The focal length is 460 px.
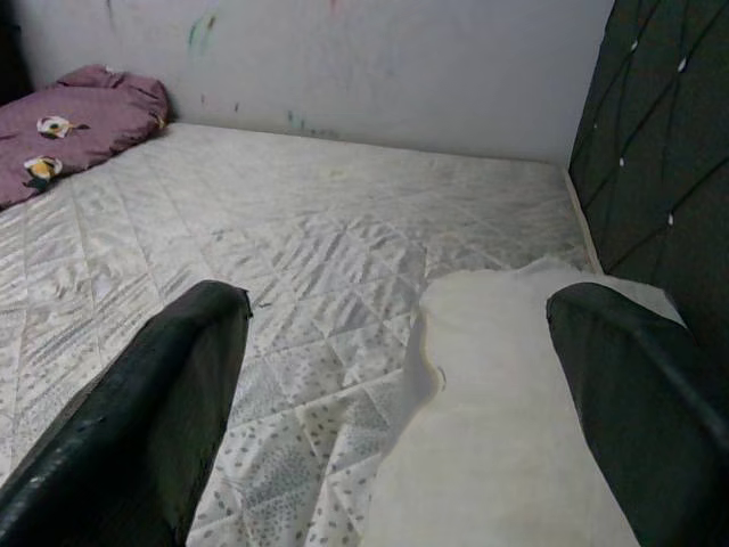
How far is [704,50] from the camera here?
0.601 m

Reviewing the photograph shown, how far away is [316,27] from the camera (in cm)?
131.3

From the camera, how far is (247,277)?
0.812m

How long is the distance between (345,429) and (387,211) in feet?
1.897

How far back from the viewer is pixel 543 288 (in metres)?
0.521

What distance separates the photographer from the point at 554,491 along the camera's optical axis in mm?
315

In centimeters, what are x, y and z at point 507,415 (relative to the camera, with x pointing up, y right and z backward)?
(-11.8, 11.8, -37.5)

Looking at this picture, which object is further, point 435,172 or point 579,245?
point 435,172

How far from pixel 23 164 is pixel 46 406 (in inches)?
32.96

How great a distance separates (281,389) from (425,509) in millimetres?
305

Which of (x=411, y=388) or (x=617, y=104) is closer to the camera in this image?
(x=411, y=388)

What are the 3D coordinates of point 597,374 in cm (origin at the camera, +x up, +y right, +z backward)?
(-1.9, 4.4, -8.6)

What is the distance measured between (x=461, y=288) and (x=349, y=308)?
8.63 inches

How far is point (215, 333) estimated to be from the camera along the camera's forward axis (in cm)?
8.1

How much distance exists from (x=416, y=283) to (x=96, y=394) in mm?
763

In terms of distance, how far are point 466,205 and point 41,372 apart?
85.1 centimetres

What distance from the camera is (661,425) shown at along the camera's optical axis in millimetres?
68

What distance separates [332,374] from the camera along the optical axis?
632 millimetres

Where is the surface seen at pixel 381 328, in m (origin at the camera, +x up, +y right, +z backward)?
(-0.091, 0.030, -0.713)

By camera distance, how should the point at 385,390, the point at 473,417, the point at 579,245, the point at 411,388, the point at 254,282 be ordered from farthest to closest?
the point at 579,245 > the point at 254,282 > the point at 385,390 > the point at 411,388 > the point at 473,417

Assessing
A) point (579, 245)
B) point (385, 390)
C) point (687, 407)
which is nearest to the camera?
point (687, 407)

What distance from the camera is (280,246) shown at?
90.4cm
